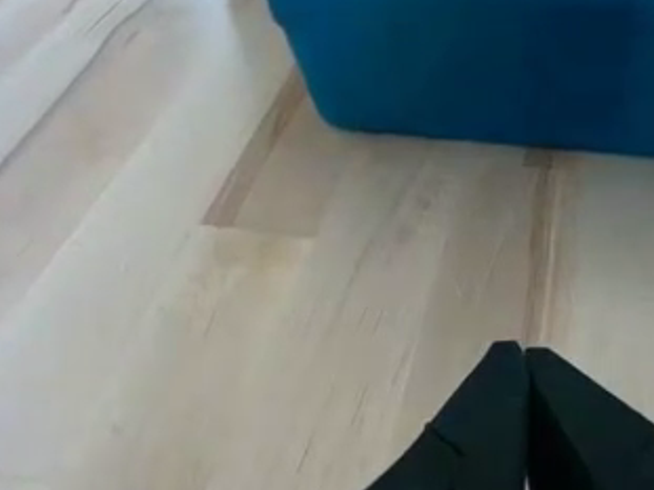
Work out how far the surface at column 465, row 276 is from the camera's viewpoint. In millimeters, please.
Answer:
218
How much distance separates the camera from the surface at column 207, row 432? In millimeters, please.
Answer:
199
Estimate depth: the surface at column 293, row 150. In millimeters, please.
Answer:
276
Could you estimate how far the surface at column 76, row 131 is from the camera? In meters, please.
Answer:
0.307
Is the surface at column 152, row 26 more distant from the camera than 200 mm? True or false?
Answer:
True
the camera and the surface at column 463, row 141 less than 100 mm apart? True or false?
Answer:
False
